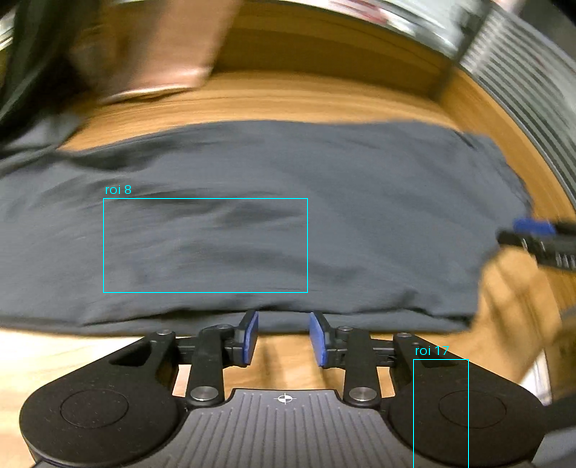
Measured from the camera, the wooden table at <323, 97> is 35.3 centimetres away.
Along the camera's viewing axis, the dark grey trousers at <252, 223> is 22.2 centimetres out.
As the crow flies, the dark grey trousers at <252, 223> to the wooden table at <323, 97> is 25.0 centimetres.
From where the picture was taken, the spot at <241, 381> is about 15.8 centimetres away.
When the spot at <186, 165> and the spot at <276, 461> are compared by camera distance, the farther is the spot at <186, 165>.
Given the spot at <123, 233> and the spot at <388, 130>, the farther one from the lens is the spot at <388, 130>.
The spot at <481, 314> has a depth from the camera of 23.8 centimetres.
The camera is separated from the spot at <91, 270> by 16.2 centimetres.
